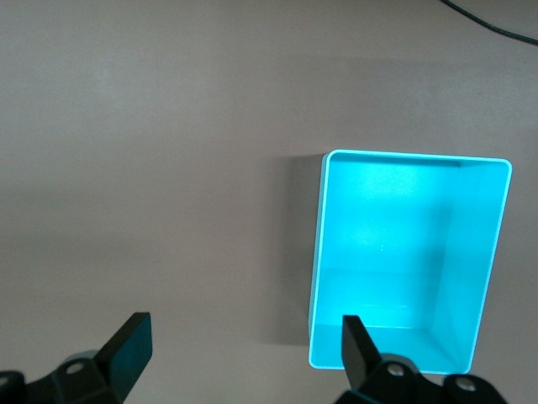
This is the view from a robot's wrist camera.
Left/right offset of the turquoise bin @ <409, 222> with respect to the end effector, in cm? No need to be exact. right 23
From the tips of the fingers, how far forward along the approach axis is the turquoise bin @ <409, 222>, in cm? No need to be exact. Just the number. 34
